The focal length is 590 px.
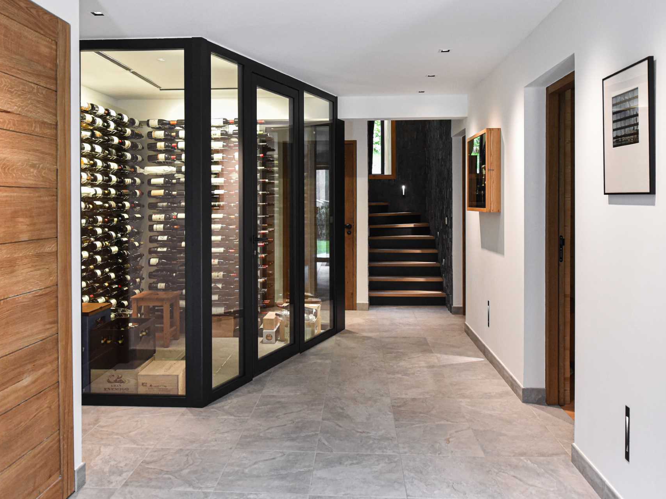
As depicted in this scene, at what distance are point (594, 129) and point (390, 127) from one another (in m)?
7.53

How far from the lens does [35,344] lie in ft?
7.76

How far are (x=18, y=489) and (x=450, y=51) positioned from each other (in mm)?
3771

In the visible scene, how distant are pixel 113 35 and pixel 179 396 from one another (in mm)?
2398

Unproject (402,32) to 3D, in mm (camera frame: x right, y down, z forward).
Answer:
(451, -1406, 3787)

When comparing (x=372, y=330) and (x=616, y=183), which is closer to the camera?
(x=616, y=183)

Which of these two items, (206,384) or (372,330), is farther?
(372,330)

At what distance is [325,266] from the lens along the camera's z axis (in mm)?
5933

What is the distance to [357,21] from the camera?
11.6ft

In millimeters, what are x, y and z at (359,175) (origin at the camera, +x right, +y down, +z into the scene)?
(342, -957, 7609)

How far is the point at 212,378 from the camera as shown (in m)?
4.01

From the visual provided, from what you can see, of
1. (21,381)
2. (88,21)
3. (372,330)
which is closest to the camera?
(21,381)

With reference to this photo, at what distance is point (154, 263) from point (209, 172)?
701 millimetres

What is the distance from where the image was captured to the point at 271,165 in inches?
187

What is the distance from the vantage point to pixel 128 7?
10.6 feet

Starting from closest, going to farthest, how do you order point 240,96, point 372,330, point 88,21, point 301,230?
point 88,21 < point 240,96 < point 301,230 < point 372,330

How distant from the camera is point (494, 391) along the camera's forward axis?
4217 mm

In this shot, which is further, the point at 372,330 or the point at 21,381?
the point at 372,330

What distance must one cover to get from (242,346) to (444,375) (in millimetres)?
1612

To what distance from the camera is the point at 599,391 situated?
2734mm

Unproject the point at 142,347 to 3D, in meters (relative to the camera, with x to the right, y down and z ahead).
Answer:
(-1.26, 0.65, 3.85)

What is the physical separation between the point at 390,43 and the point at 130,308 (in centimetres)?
252

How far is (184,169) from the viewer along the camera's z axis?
3822mm
